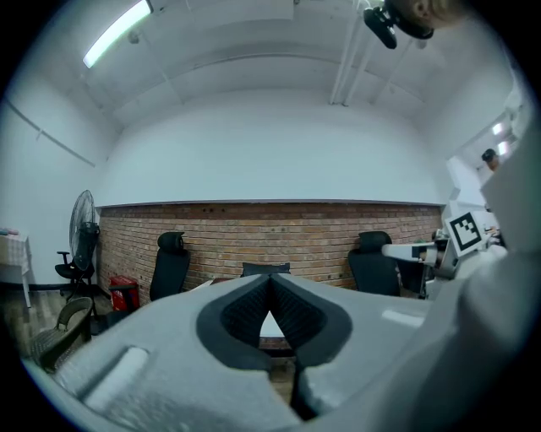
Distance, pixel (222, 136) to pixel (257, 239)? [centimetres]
107.4 centimetres

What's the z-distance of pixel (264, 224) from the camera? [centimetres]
107.7 centimetres

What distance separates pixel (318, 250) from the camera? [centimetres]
101.8 centimetres

